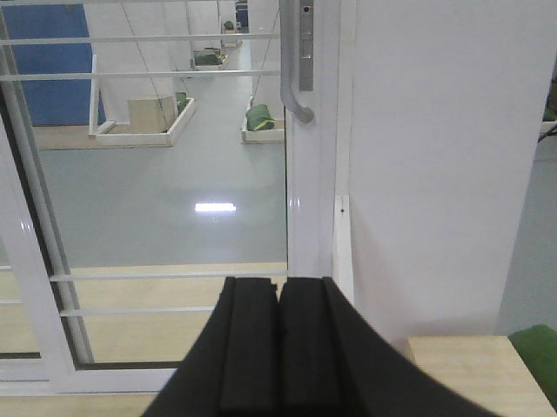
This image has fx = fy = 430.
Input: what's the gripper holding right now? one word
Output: Nothing
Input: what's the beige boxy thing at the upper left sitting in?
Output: It's sitting in a white-edged, tray-like frame.
Input: Measure how far the spot near (289, 61) and the surface at (411, 78) are from each other. Give it in centimeters.
Output: 24.7 cm
Input: The spot near (289, 61) is how far from the camera in centimeters?
Output: 83.9 cm
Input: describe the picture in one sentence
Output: A dark gripper points at a white-framed glass panel with horizontal bars and a white wall section beside it, with a grey floor, low white-edged frames and green items visible beyond.
Input: Estimate, in the real 3D scene, the distance from the surface at (321, 335) to the green cushion near (536, 348). Give it in centimeters.
Output: 151.4 cm
